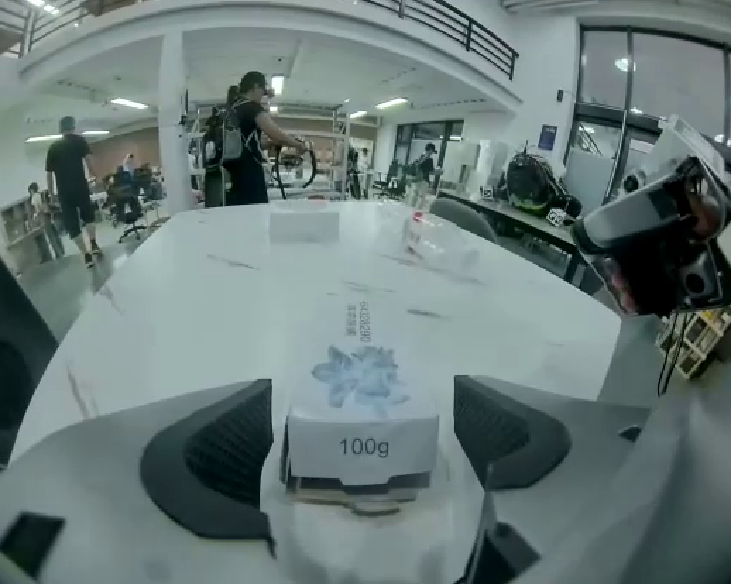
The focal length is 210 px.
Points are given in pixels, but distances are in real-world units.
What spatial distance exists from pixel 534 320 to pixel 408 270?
172 mm

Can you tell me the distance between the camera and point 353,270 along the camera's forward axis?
275 mm

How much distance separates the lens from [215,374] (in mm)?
132

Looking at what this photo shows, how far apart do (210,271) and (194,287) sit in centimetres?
3.6

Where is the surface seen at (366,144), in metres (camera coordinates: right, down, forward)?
(0.016, -4.067, 5.139)

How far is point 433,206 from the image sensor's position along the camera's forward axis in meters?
0.713

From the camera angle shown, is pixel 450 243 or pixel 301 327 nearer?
pixel 301 327

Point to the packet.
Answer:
[359,391]

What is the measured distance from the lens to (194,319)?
0.555 ft

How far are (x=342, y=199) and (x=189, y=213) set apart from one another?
2.528 meters

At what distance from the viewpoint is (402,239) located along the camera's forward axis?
34.2 cm

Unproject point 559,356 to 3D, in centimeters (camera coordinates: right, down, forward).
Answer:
(19.5, 6.8, 16.9)

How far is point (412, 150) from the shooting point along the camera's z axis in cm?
486.2

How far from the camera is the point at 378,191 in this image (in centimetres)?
559.6

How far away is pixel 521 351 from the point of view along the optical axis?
17.6 cm

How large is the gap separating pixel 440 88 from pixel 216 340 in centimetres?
487.3

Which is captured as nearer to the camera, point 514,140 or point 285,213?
point 285,213

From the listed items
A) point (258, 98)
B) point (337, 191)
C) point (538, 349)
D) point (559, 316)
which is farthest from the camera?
point (337, 191)
